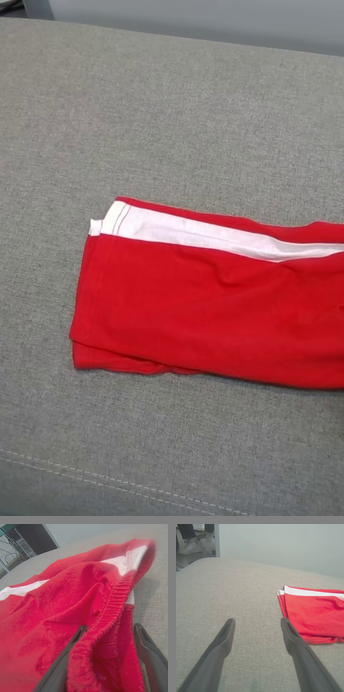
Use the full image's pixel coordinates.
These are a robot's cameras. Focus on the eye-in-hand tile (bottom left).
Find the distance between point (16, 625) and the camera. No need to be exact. The depth is 15 cm.
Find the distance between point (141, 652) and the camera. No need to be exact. The depth is 7 cm.
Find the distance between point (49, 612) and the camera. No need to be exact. The depth is 13 cm.
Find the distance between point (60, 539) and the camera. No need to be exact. The depth is 78 cm.
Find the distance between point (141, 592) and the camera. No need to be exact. The depth is 11 cm.
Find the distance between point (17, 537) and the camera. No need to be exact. The depth is 123 cm.
